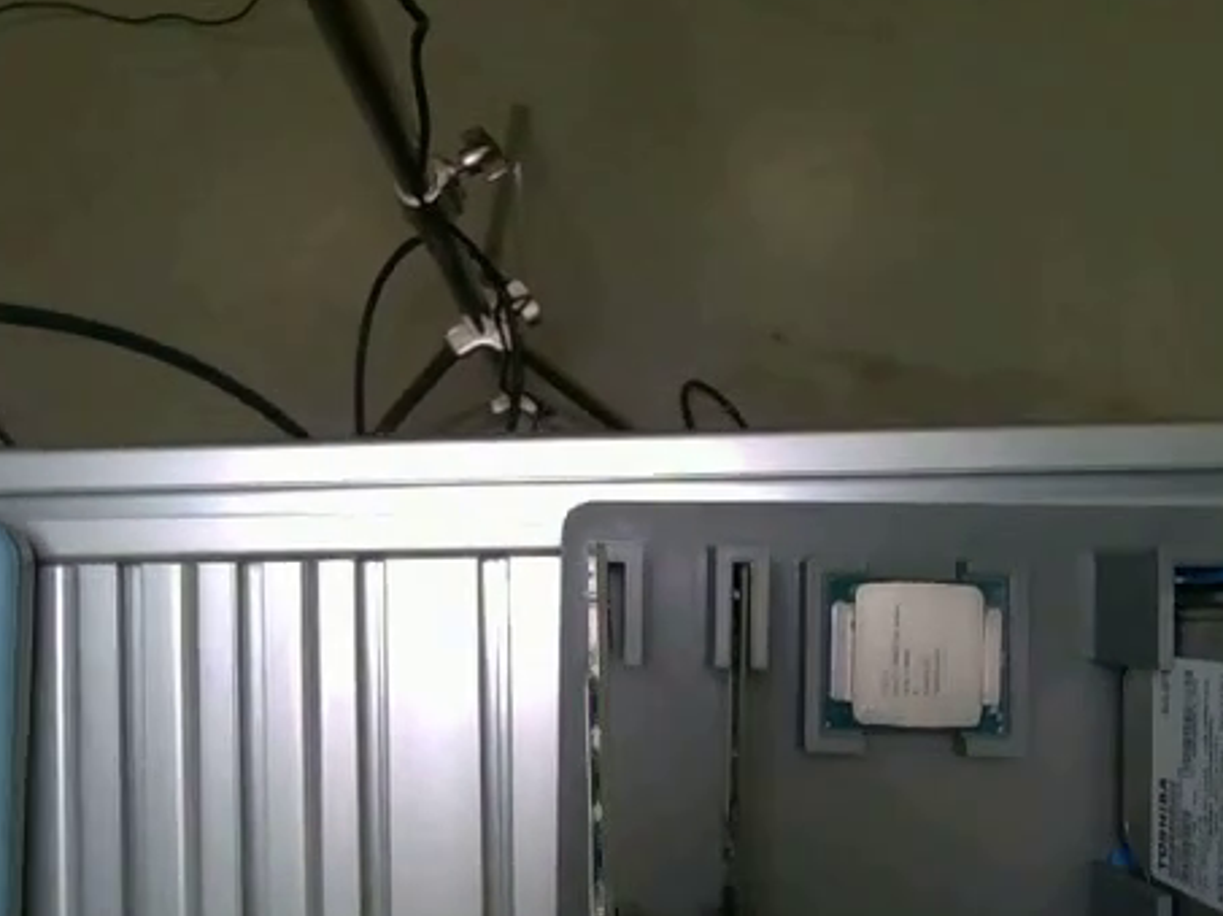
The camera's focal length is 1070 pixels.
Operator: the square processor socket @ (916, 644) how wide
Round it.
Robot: about 5 cm
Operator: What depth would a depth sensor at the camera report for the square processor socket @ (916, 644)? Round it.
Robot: about 31 cm
